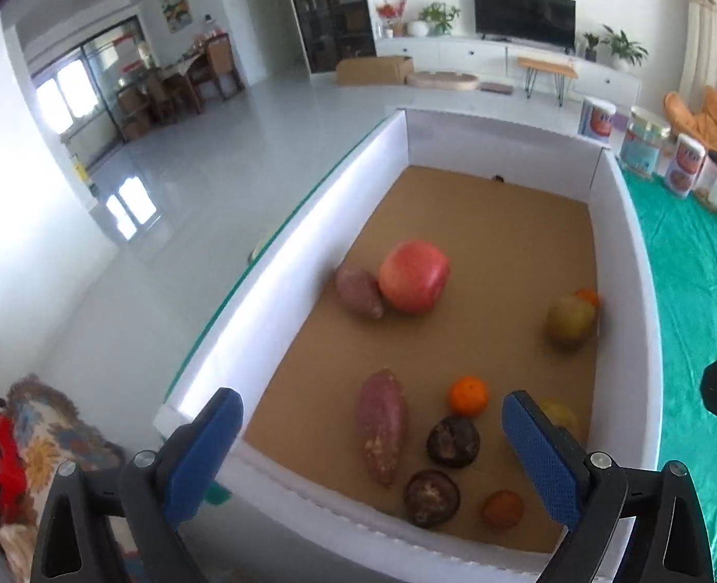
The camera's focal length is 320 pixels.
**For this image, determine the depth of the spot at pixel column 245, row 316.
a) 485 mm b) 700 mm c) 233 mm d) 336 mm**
c

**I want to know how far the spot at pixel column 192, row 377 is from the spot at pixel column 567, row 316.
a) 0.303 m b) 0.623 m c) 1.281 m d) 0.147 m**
a

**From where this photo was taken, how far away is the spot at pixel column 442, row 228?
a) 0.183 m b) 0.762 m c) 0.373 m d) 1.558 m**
c

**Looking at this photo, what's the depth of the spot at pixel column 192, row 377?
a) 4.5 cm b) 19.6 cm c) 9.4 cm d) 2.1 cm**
b

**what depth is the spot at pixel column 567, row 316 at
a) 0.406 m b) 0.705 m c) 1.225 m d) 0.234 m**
d

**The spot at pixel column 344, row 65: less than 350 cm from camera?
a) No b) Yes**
b

